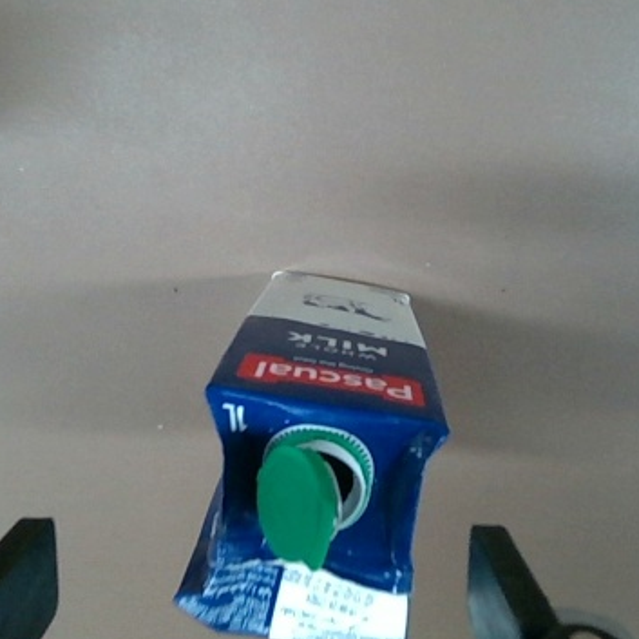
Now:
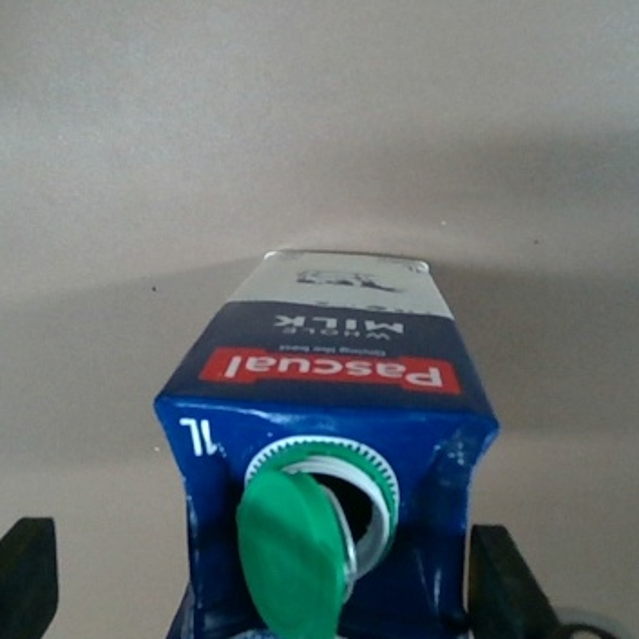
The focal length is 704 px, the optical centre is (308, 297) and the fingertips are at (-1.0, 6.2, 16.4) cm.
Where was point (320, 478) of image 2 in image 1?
[322, 455]
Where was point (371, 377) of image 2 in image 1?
[362, 388]
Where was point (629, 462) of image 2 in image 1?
[564, 482]
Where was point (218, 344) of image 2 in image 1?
[247, 350]
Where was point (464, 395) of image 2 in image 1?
[427, 408]
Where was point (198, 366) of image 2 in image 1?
[234, 366]
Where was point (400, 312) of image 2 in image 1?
[385, 338]
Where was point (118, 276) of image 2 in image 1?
[147, 275]
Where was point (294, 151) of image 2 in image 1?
[309, 189]
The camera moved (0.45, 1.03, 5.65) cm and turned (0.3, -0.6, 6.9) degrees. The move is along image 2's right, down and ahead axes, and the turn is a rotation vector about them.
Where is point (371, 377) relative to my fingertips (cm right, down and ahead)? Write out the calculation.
Match in image 1: (362, 388)
Lens distortion: small
Corrected for the turn = (362, 388) rotated by (-0.3, 0.6, -6.9) degrees = (380, 384)
Shift in x = 380 - 371 = 9 px, too small to triangulate
Depth by eye: about 15.6 cm
Right of the camera = (x - centre x) * depth / focal length = (371 - 308) * 15.6 / 704 = 1.4 cm
Down from the camera = (y - centre y) * depth / focal length = (377 - 297) * 15.6 / 704 = 1.8 cm
Offset = (right, down, depth) - fingertips = (1.4, 1.8, 15.6) - (-1.0, 6.2, 16.4) = (2.4, -4.4, -0.8) cm
If I closed now, would that point be between the fingertips? no
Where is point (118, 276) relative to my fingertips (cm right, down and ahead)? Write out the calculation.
Match in image 1: (147, 275)
Lens distortion: small
Corrected for the turn = (147, 275) rotated by (-0.3, 0.6, -6.9) degrees = (153, 298)
Shift in x = 153 - 118 = 35 px
Pixels from centre = 153 - 308 = -155 px
Depth = (focal length * move right - pixels from centre * move ahead) / shift = (704 * 0.45 - (-155) * 5.65) / 35 = (316.8 - (-875.75)) / 35 = 1192.55 / 35 = 34.1 cm
Right of the camera = (x - centre x) * depth / focal length = (118 - 308) * 34.1 / 704 = -9.2 cm
Down from the camera = (y - centre y) * depth / focal length = (276 - 297) * 34.1 / 704 = -1.0 cm
Offset = (right, down, depth) - fingertips = (-9.2, -1.0, 34.1) - (-1.0, 6.2, 16.4) = (-8.2, -7.2, 17.7) cm
If I closed now, would that point be between the fingertips? no
